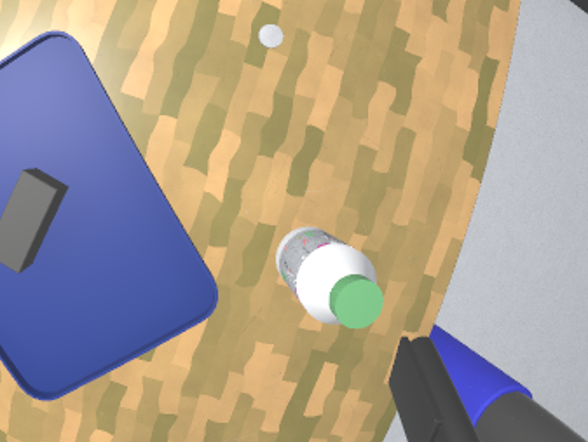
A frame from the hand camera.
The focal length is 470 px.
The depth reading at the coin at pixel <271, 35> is 13.8 in.
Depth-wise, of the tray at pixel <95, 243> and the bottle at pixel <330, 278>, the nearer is the bottle.
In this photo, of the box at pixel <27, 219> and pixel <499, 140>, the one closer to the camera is the box at pixel <27, 219>.
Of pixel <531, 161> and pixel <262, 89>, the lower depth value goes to pixel <262, 89>.
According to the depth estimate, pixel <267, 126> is 14.3 in from the camera.
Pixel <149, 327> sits 14.3 in from the camera.
